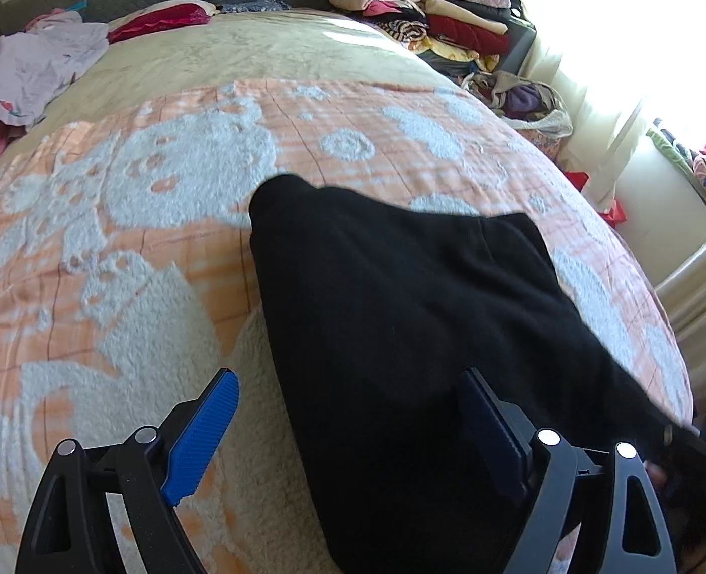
Question: The surface at [284, 163] and the surface at [139, 321]: which one is nearer to the camera?
Answer: surface at [139, 321]

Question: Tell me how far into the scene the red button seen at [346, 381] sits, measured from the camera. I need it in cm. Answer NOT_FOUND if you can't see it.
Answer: NOT_FOUND

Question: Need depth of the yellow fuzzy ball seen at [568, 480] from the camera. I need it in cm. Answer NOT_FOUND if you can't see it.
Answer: NOT_FOUND

Question: Give a pixel on the black garment, and its distance along the optical axis in cm. Answer NOT_FOUND if you can't see it.
Answer: [396, 299], 15.0 cm

Question: What distance separates the surface at [543, 182] from the surface at [257, 511], in cm?
Answer: 49.9

